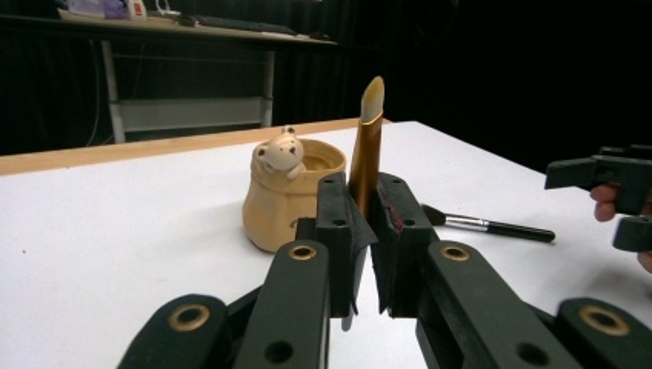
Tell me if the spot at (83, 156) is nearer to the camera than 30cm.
nope
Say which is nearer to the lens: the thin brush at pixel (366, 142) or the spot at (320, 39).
the thin brush at pixel (366, 142)
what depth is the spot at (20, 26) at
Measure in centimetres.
80.6cm
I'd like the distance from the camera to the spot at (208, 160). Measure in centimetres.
41.4cm
